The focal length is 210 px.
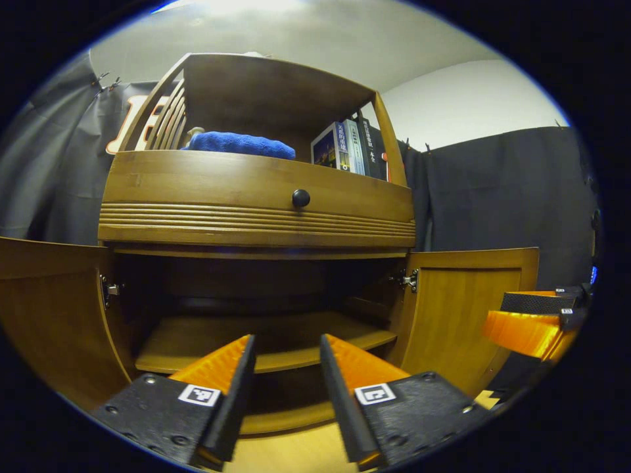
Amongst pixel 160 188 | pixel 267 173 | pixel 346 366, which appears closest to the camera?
pixel 346 366

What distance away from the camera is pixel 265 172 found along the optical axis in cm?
18.6

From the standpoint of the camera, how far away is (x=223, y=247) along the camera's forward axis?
0.546 ft

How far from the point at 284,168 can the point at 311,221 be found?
0.065 meters

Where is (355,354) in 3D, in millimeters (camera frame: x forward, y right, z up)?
(106, 27, -79)

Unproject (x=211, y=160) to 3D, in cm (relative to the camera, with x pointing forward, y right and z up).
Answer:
(16.5, -9.3, 8.0)

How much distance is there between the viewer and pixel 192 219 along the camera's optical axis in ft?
0.497

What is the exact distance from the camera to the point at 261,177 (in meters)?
0.184

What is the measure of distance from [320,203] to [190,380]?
19.4 cm

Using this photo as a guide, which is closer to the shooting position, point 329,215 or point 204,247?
point 204,247

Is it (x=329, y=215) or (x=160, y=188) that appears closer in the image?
(x=160, y=188)

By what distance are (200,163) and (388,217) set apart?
0.708 ft

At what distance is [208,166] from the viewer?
0.163 meters

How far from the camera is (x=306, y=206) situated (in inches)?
7.82

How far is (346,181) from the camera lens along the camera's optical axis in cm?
22.6

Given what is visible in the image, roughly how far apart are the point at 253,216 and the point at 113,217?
0.131 metres

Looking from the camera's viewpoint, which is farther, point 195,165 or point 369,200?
point 369,200

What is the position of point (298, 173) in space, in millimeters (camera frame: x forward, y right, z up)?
(201, -15, 72)

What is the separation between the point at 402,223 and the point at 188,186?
24.7 centimetres

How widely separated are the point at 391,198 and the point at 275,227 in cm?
15.9

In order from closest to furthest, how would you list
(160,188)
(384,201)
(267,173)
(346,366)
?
(346,366)
(160,188)
(267,173)
(384,201)

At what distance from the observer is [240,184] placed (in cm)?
17.4

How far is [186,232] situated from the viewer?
0.147 meters
